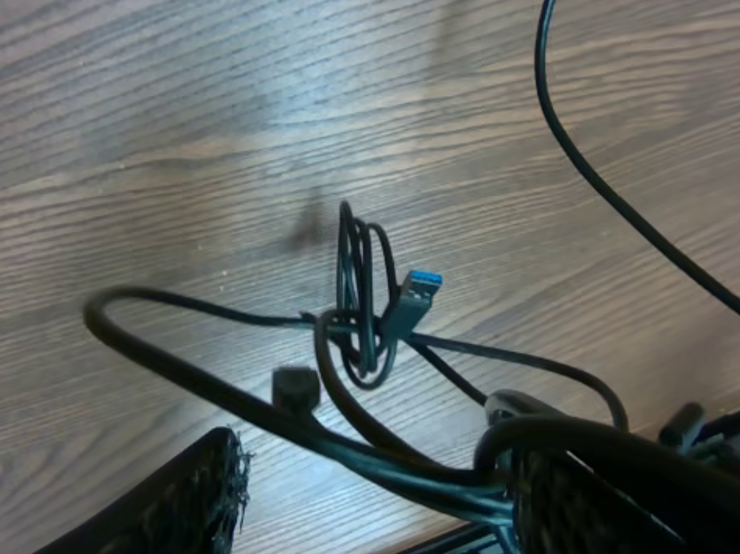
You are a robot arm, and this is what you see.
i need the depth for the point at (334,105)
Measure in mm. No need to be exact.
320

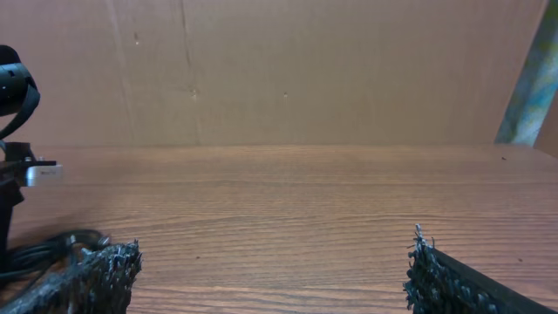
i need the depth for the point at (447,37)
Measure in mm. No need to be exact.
542

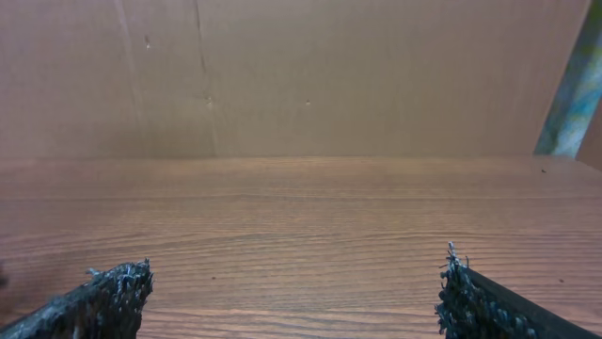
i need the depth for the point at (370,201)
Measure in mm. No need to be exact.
474

